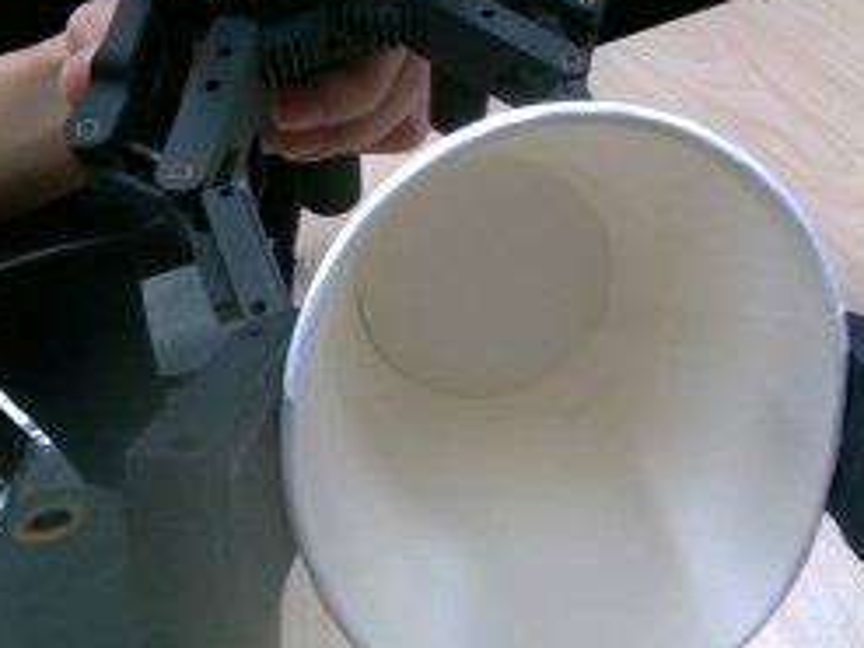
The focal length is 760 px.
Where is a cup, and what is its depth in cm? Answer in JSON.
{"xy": [564, 383], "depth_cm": 14.6}
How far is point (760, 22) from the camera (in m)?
0.44
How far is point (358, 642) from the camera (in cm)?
8.0
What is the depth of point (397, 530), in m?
0.10
